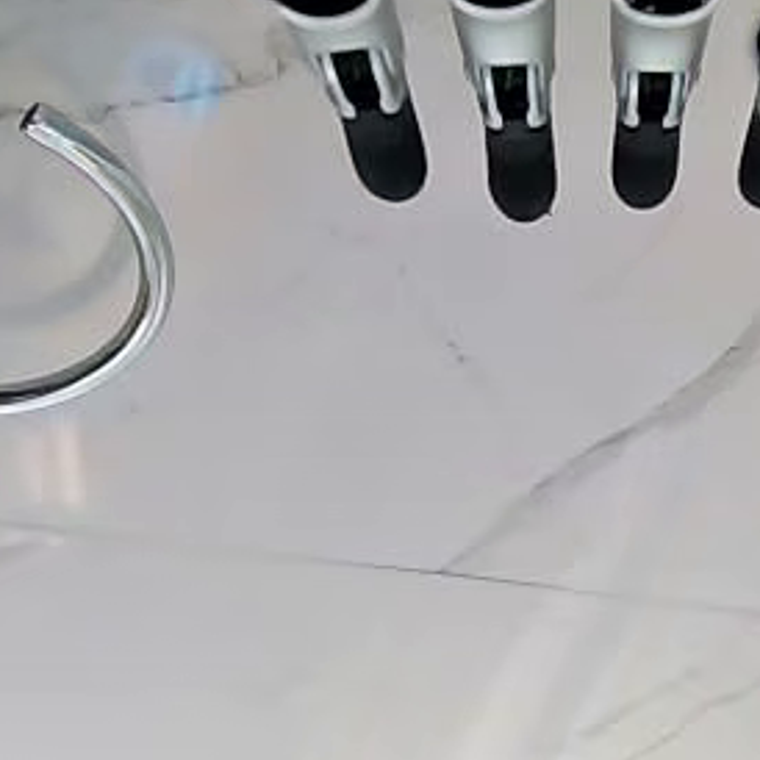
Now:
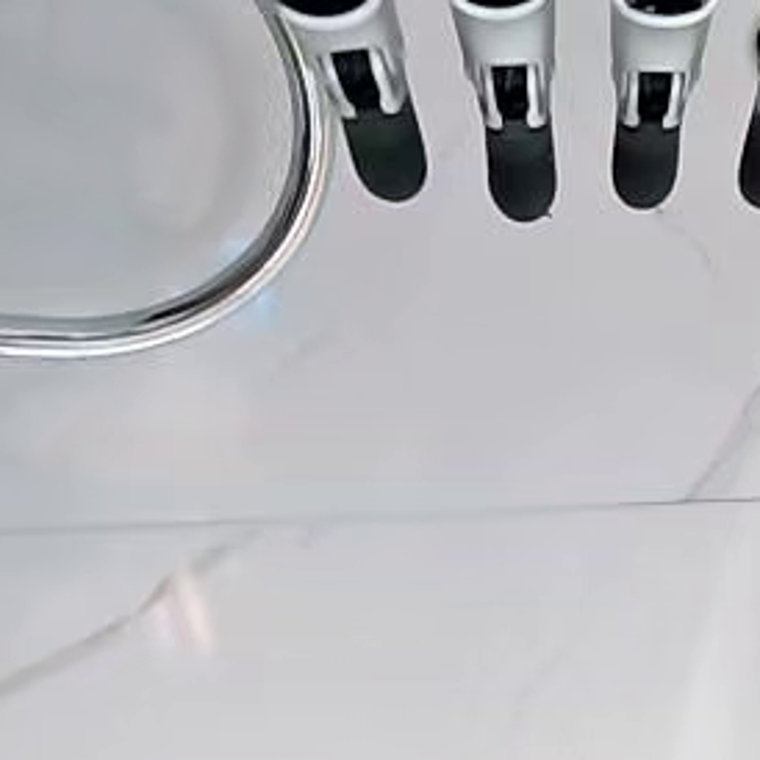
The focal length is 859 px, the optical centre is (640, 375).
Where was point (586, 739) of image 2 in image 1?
[309, 736]
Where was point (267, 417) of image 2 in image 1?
[86, 453]
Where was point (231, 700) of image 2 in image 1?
[5, 654]
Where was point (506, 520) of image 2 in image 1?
[274, 559]
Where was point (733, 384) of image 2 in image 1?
[501, 489]
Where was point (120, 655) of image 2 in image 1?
out of view
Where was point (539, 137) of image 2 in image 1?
on the gripper
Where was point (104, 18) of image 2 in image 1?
[23, 157]
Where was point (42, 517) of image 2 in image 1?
out of view
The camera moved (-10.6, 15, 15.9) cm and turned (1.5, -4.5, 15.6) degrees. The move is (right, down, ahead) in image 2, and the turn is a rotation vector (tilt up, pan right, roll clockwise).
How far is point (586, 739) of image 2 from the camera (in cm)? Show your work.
Same point in image 1: (309, 736)
Lens distortion: small
Without the rotation = (309, 736) rotated by (-1.5, 4.5, -15.6) degrees = (490, 821)
Parallax in x = 490 - 586 = -96 px
Pixels from centre = 490 - 640 = -150 px
Depth = (focal length · move right - pixels from centre · move ahead) / parallax = (859 · (-10.6) - (-150) · 15.9) / (-96) = (-9105.4 - (-2385)) / (-96) = -6720.4 / (-96) = 70.0 cm
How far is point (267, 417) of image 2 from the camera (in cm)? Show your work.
Same point in image 1: (86, 453)
Lens distortion: small
Without the rotation = (86, 453) rotated by (-1.5, 4.5, -15.6) degrees = (216, 603)
Parallax in y = 603 - 417 = 186 px
Pixels from centre = 603 - 375 = 228 px
Depth = (focal length · move down - pixels from centre · move ahead) / parallax = (859 · 15 - 228 · 15.9) / 186 = (12885 - 3625.2) / 186 = 9259.8 / 186 = 49.8 cm
